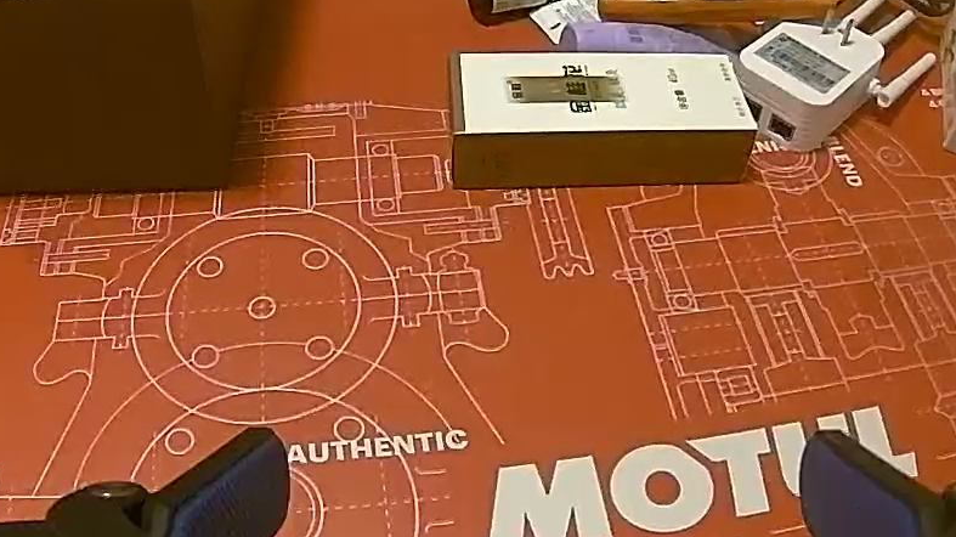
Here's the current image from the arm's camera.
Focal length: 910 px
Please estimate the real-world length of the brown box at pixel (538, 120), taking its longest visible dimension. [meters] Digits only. 0.142
